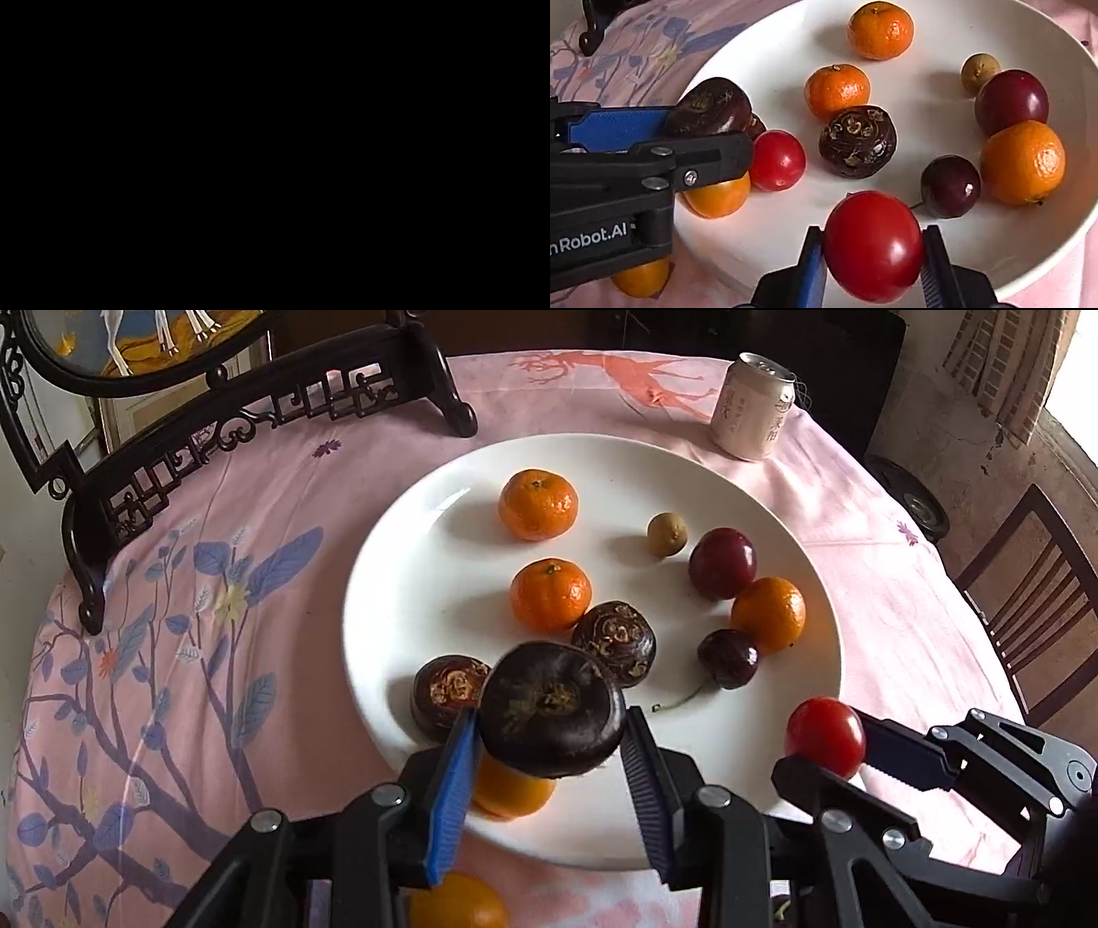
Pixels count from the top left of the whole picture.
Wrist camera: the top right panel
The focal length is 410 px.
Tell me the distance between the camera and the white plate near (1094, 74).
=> Around 20.8 cm.
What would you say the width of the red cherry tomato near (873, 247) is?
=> Around 2.7 cm, I'd say.
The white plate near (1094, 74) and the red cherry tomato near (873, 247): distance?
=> approx 17.5 cm
